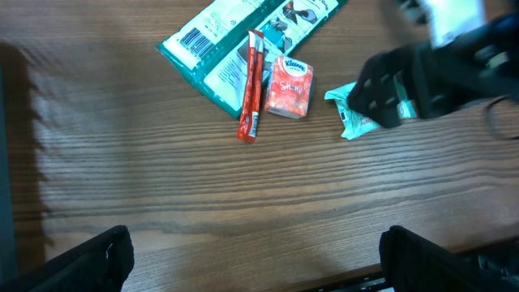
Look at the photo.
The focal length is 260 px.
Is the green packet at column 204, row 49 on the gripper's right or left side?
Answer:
Left, judging by the image.
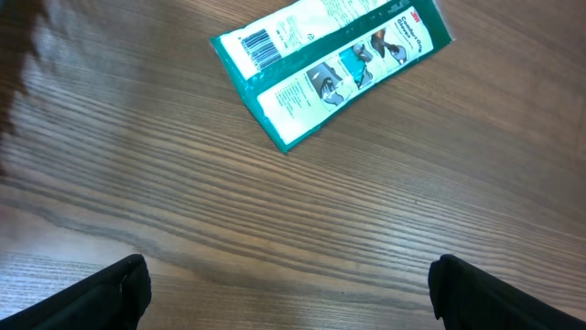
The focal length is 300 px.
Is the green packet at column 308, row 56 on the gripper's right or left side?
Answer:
Right, judging by the image.
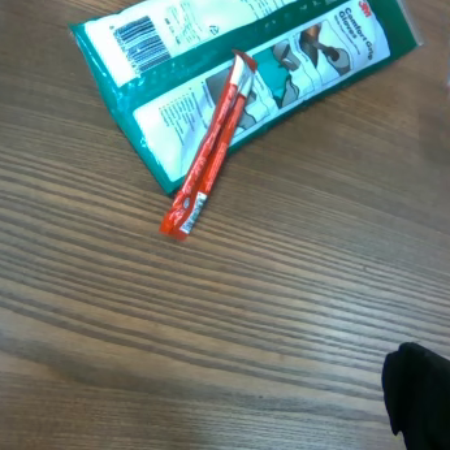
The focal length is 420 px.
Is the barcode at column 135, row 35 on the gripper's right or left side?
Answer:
Left, judging by the image.
